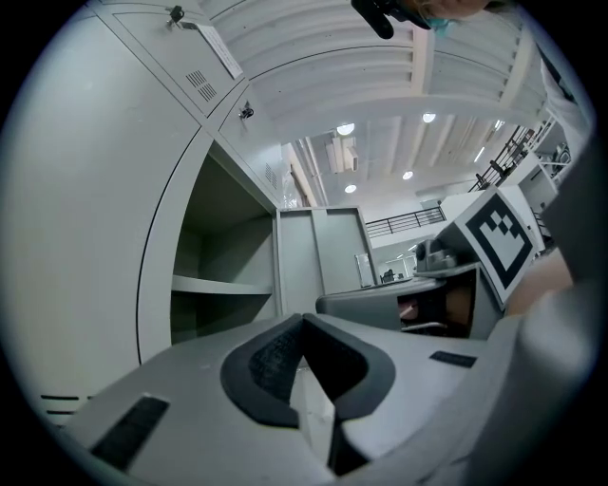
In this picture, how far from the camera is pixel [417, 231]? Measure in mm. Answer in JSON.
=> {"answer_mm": 4898}
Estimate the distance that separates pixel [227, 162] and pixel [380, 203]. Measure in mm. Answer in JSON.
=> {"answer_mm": 6236}
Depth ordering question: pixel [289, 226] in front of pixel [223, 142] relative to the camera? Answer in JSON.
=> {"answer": false}
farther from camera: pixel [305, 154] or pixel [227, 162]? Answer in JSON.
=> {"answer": "pixel [305, 154]"}
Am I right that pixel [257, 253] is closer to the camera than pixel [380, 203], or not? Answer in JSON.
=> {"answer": true}
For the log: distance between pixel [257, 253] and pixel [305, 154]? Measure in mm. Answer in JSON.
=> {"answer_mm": 4180}
